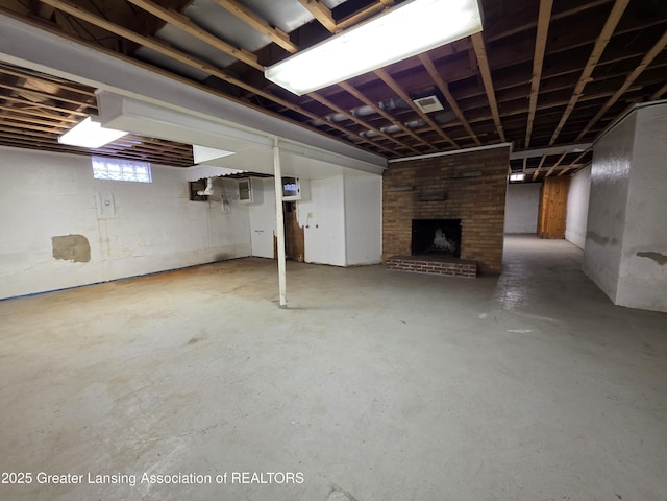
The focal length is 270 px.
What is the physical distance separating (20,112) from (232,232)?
5212 millimetres

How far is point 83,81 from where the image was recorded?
2.06 m

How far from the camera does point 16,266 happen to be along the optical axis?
4727 mm

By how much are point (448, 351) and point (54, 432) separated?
301cm

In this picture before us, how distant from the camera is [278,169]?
12.3 ft

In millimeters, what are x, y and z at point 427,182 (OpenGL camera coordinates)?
(2113, 1529, -6023)

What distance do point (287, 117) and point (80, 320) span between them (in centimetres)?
384

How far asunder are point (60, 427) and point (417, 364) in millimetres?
2591

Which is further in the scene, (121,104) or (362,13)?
(121,104)

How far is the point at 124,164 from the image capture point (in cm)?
595

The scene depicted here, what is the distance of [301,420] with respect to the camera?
1.78m

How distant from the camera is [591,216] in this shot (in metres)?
5.02

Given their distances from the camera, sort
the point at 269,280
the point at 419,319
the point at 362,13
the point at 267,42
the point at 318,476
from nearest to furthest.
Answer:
1. the point at 318,476
2. the point at 362,13
3. the point at 267,42
4. the point at 419,319
5. the point at 269,280

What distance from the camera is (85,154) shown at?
5.34 metres

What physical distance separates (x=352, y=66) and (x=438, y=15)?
71 centimetres

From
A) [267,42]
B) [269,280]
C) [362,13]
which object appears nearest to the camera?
[362,13]

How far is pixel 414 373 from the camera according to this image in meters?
2.24

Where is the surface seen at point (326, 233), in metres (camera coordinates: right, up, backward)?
(-0.17, 0.43, -6.75)

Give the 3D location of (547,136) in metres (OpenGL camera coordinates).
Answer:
(3.87, 2.06, -4.86)

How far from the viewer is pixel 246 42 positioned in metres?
2.12

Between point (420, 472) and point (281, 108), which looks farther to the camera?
point (281, 108)

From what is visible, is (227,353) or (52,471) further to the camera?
(227,353)

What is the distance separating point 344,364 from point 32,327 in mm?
4055
